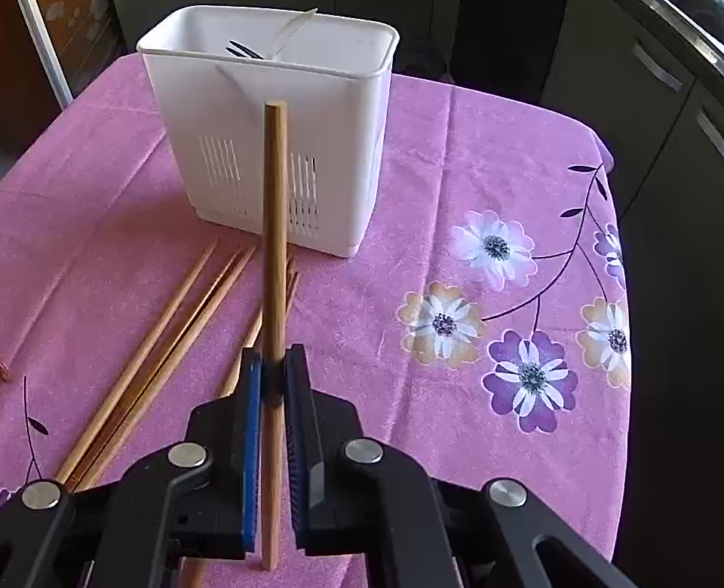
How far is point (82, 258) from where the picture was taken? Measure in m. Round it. around 0.32m
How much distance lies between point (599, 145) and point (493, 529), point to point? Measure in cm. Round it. around 52cm
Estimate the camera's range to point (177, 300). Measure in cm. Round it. around 31cm
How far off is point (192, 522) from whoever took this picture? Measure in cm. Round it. around 7cm
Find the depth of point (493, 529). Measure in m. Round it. around 0.07m
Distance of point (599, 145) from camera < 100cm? yes
